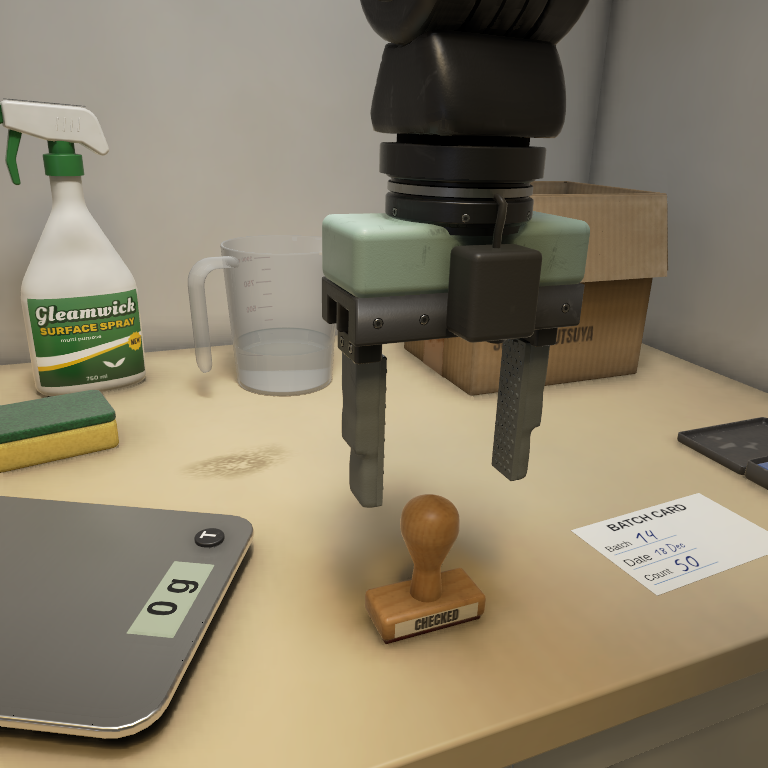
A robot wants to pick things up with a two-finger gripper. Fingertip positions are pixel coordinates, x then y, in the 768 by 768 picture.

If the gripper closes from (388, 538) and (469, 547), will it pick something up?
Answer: Yes

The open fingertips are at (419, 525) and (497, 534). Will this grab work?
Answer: No

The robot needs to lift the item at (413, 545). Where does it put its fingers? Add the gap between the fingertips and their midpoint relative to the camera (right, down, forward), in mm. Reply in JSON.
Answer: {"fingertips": [[386, 546], [468, 554]], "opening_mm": 44, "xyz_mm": [23, 88, 355]}

